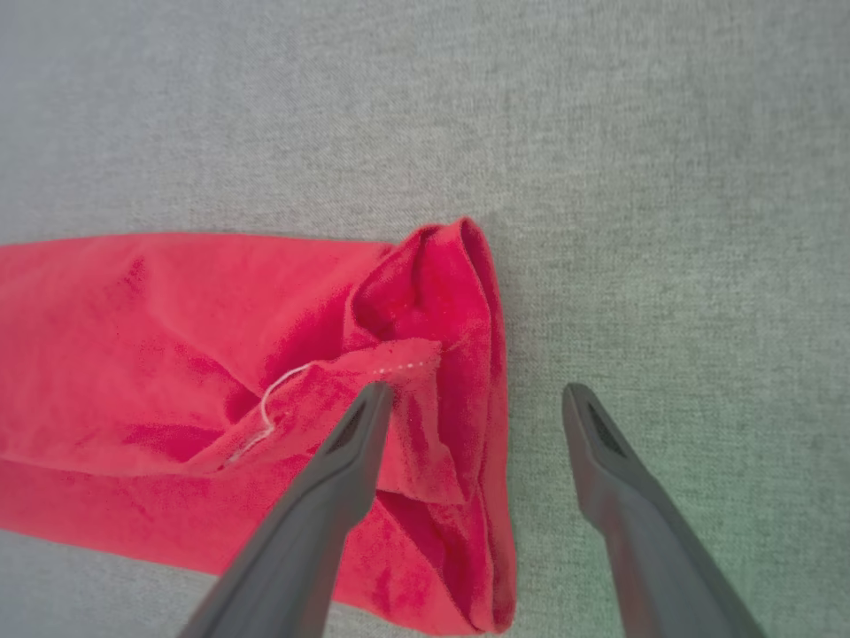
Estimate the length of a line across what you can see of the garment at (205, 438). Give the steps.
True size ≈ 12.4 cm
Edges: (196, 235), (211, 572)
Size in the image = √((211 - 196)² + (572 - 235)²) = 337 px
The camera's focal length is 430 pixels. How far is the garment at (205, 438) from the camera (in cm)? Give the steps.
Distance from the camera = focal length · true size / size in the image = 430 · 12.4 / 337 = 15.8 cm
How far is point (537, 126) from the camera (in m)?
0.141
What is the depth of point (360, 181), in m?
0.156
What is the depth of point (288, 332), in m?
0.135
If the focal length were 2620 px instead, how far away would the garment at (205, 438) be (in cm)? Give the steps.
Distance from the camera = focal length · true size / size in the image = 2620 · 12.4 / 337 = 96.4 cm
